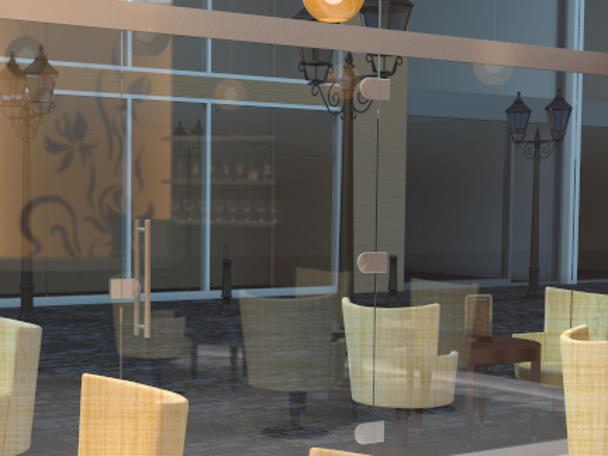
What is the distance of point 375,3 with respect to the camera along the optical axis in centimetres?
720

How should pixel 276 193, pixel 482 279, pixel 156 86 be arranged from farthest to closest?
1. pixel 482 279
2. pixel 276 193
3. pixel 156 86

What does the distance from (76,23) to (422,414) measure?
311 centimetres

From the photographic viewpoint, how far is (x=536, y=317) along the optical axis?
8.02 metres

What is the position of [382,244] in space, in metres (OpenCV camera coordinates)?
(0.45, 0.10, 7.28)

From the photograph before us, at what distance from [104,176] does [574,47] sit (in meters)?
3.45

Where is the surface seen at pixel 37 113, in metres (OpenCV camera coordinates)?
(-1.29, -0.55, 6.04)

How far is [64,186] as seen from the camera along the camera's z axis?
6.13 m

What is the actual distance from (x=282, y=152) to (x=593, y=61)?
252 centimetres

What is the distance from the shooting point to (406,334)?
7401mm

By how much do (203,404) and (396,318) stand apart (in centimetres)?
137

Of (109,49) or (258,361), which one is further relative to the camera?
(258,361)

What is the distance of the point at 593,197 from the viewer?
829cm

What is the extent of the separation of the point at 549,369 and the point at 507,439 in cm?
56

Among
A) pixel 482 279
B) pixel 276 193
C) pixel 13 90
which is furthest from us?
pixel 482 279

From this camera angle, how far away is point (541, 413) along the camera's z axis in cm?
807

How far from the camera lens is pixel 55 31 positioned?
6083 millimetres

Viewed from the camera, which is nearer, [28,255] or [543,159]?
[28,255]

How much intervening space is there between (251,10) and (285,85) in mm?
442

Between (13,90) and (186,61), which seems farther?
(186,61)

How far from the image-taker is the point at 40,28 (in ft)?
19.8

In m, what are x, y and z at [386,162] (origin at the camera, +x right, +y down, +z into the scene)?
(0.48, -0.38, 7.28)

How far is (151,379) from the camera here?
6431 mm
